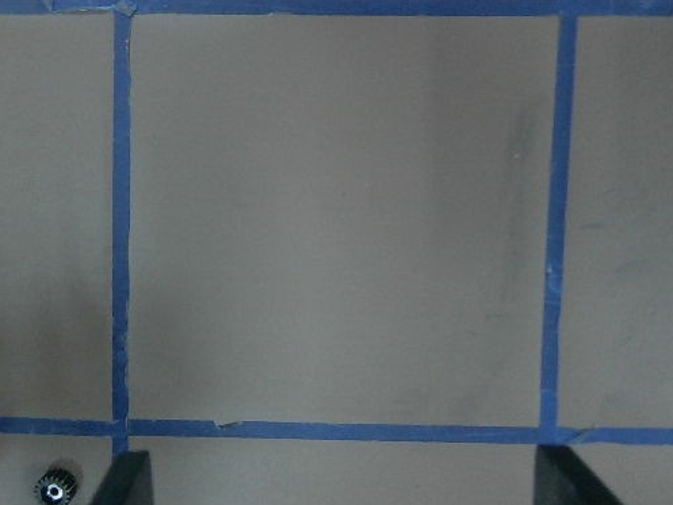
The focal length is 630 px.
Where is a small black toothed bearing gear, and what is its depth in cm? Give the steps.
Position in the image: (56, 486)
Endpoints: (41, 504), (70, 474)
Apparent size = √((70 - 41)² + (504 - 474)²) = 42 px
Real size ≈ 2.5 cm
Depth = focal length · real size / apparent size = 630 · 2.5 / 42 = 37.5 cm
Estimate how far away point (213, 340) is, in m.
0.360
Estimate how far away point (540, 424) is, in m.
0.359
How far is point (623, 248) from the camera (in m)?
0.349
